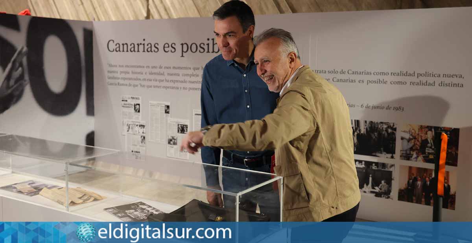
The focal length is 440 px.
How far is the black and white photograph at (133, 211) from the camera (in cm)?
207.0
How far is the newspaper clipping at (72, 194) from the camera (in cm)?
222.7
